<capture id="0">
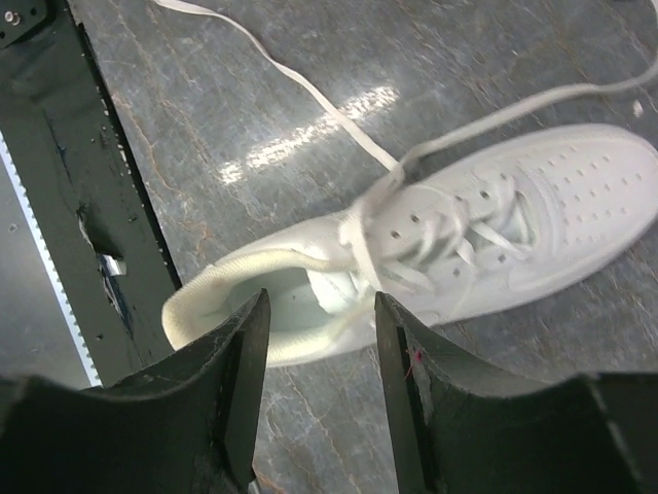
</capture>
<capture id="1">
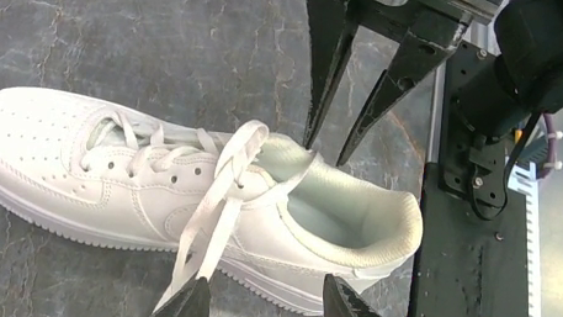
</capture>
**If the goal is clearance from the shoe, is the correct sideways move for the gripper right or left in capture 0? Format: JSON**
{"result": "left"}

